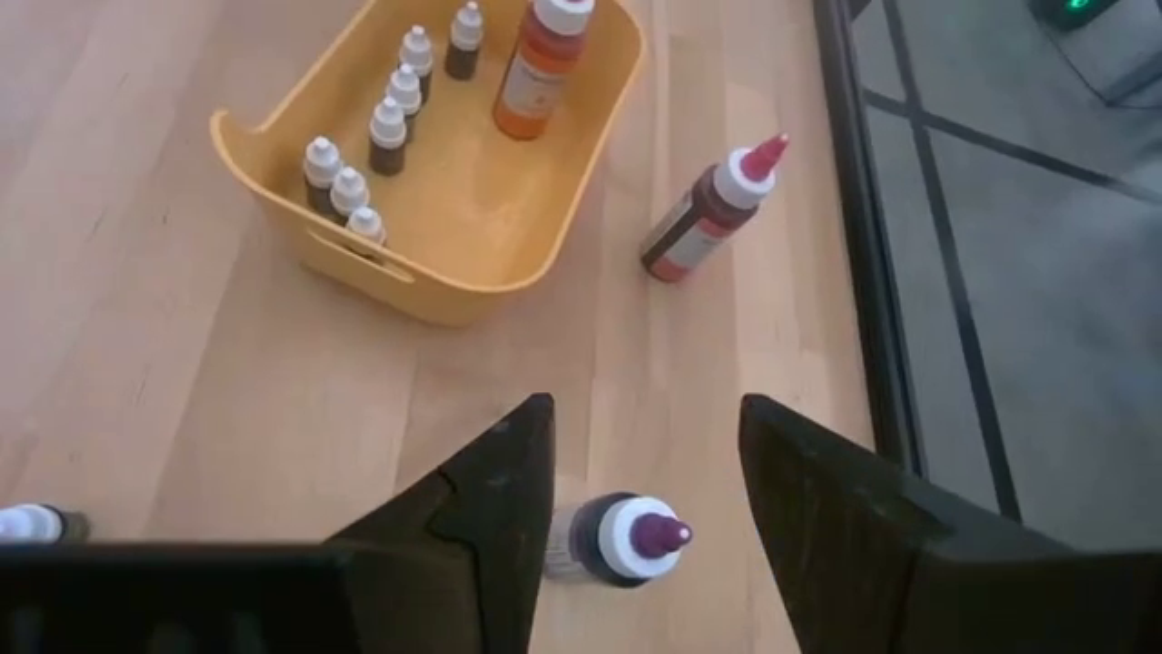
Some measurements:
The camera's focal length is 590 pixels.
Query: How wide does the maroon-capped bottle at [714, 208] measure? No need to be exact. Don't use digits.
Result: three centimetres
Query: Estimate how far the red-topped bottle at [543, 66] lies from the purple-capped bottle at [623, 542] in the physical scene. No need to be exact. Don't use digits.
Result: twenty-four centimetres
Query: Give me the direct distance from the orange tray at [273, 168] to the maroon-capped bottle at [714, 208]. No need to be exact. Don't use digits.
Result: twenty-one centimetres
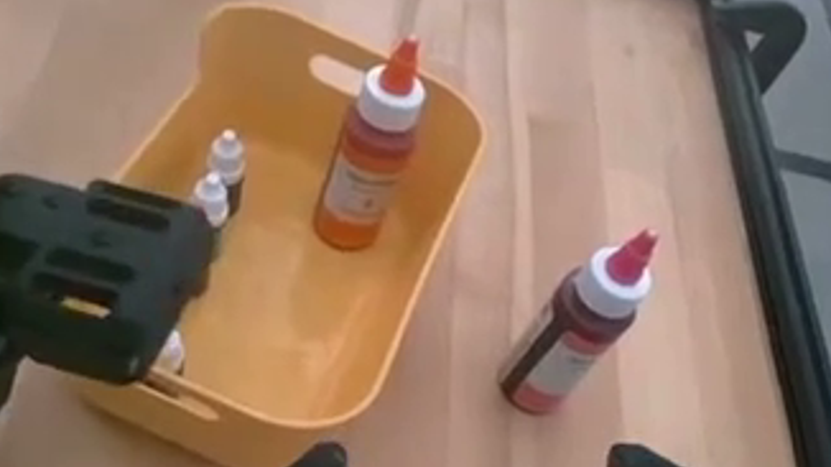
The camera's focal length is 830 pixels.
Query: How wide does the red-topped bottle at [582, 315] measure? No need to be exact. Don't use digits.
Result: three centimetres
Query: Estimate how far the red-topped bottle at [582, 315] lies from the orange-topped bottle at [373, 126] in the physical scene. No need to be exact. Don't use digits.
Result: twelve centimetres
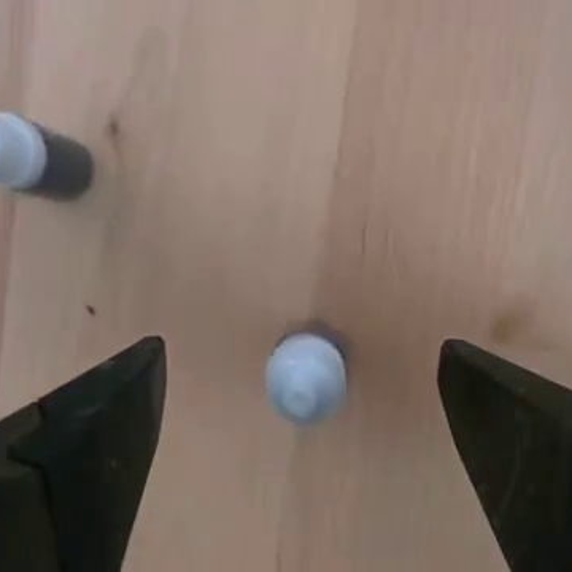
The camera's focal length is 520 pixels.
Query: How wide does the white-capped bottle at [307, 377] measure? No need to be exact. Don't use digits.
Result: two centimetres
